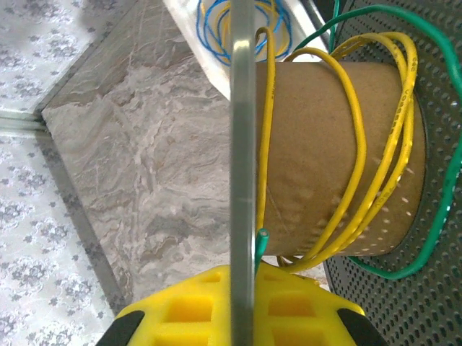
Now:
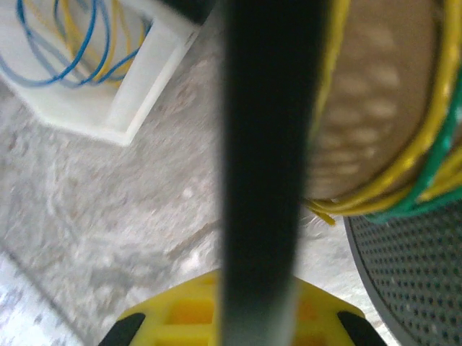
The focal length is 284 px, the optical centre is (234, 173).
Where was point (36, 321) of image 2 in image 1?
[73, 259]
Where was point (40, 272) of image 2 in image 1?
[97, 214]
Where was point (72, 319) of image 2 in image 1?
[111, 262]
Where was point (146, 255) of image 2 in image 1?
[214, 208]
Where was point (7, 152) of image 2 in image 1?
[118, 107]
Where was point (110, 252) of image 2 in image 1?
[180, 202]
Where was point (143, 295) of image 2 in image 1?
[195, 245]
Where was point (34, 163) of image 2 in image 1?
[139, 120]
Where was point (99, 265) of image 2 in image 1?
[164, 213]
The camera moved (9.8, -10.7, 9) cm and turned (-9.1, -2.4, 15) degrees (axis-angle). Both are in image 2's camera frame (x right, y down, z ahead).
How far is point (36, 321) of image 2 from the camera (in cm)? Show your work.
In image 1: (73, 259)
Lens distortion: small
Without the rotation = (73, 259) rotated by (9.1, 2.4, -15) degrees = (115, 245)
Shift in x = 115 − 36 = 79 px
Pixels from centre = 115 − 234 = -119 px
Depth = (focal length × move right − pixels from centre × move ahead) / shift = (284 × 9.8 − (-119) × 9) / 79 = (2783.2 − (-1071)) / 79 = 3854.2 / 79 = 48.8 cm
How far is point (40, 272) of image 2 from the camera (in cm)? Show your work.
In image 1: (97, 214)
Lens distortion: small
Without the rotation = (97, 214) rotated by (9.1, 2.4, -15) degrees = (123, 200)
Shift in x = 123 − 40 = 83 px
Pixels from centre = 123 − 234 = -111 px
Depth = (focal length × move right − pixels from centre × move ahead) / shift = (284 × 9.8 − (-111) × 9) / 83 = (2783.2 − (-999)) / 83 = 3782.2 / 83 = 45.6 cm
